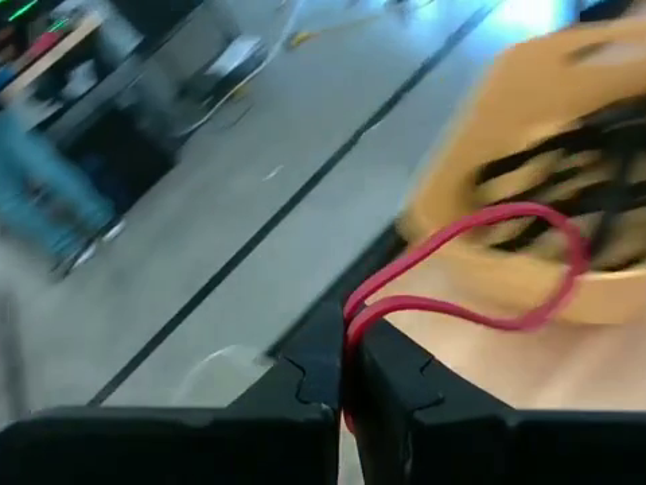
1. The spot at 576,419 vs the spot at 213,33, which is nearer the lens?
spot at 576,419
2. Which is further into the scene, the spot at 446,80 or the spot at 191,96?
spot at 191,96
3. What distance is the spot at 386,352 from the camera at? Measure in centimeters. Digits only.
8
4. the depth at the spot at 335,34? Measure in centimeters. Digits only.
277
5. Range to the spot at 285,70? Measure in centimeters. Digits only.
277
